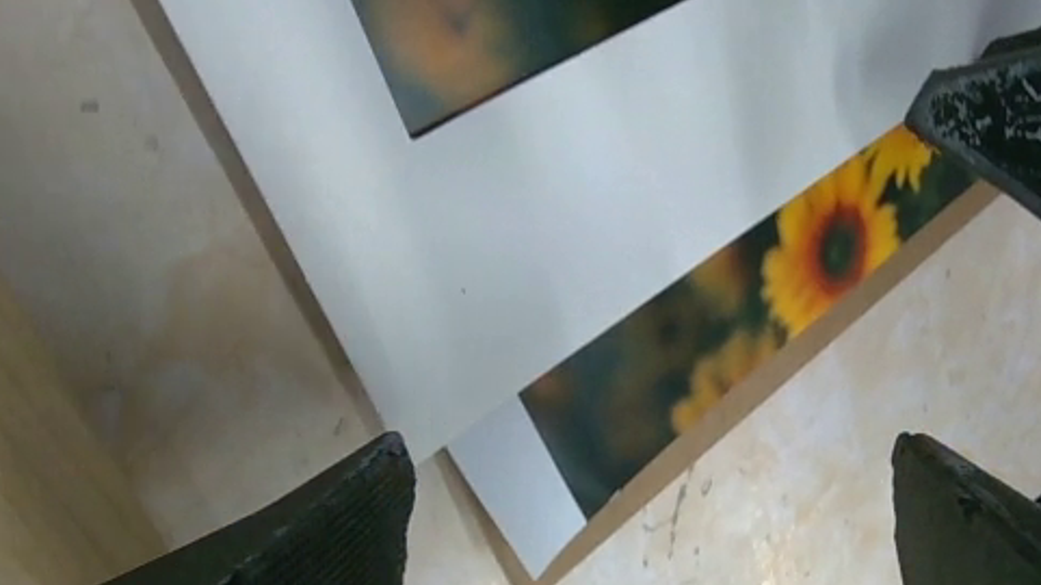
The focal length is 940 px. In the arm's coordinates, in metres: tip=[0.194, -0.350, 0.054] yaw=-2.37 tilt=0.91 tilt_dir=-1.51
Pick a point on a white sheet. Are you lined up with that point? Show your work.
White sheet: pixel (488, 235)
Going straight down, the gripper lands at: (524, 405)
Error right in the image ~ -0.008 m
Error up in the image ~ 0.033 m
Image right, in the arm's axes = (cos(yaw), sin(yaw)) = (cos(-2.37), sin(-2.37)) = (-0.717, -0.697)
Image up, in the arm's axes = (-sin(yaw), cos(yaw)) = (0.697, -0.717)
Move = error right * image right + error up * image up = -0.008 * (-0.717, -0.697) + 0.033 * (0.697, -0.717) = (0.029, -0.018) m
New position = tip + move = (0.194, -0.350) + (0.029, -0.018) = (0.223, -0.368) m
Length of the move = sqrt(0.029**2 + (-0.018)**2) = 0.034 m
Lined up (within 0.02 m)? 0.034 >= 0.02, so no
